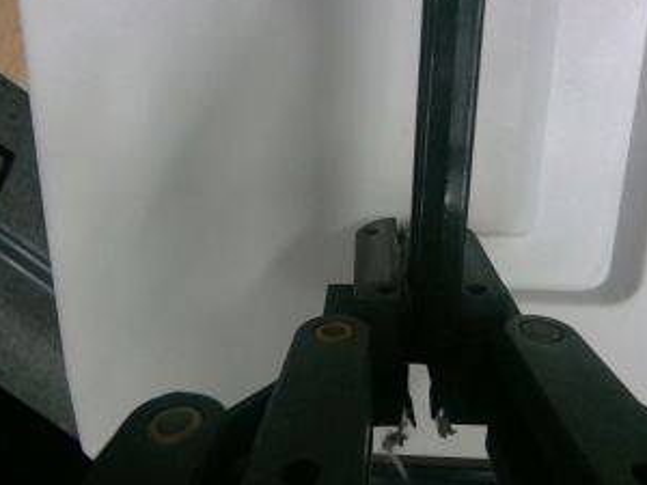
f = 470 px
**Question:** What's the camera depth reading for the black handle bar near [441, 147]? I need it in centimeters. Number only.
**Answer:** 7.6

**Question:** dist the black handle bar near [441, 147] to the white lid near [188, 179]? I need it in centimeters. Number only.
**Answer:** 11.9

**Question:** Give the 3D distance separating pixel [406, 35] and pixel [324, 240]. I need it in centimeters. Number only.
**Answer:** 7.5

